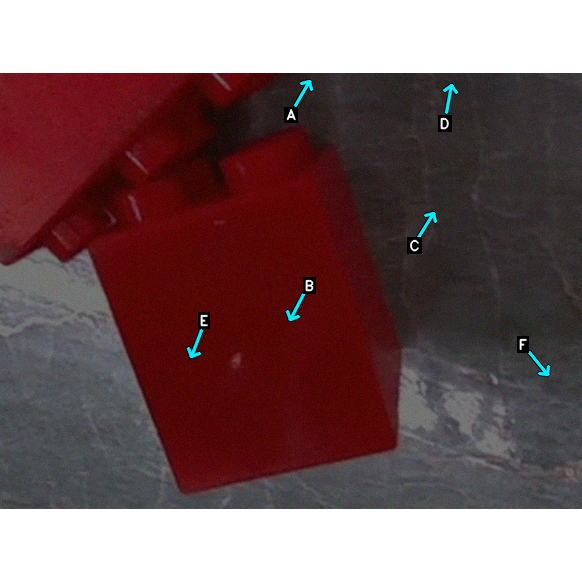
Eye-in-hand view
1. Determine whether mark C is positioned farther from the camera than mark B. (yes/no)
yes
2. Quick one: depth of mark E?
105 millimetres, roughly.
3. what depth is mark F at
I'd estimate 130 millimetres.
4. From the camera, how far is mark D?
The camera is 117 millimetres from mark D.
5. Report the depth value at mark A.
120 millimetres from the camera.
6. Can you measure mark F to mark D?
51 millimetres
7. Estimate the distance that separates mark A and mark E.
About 48 millimetres apart.
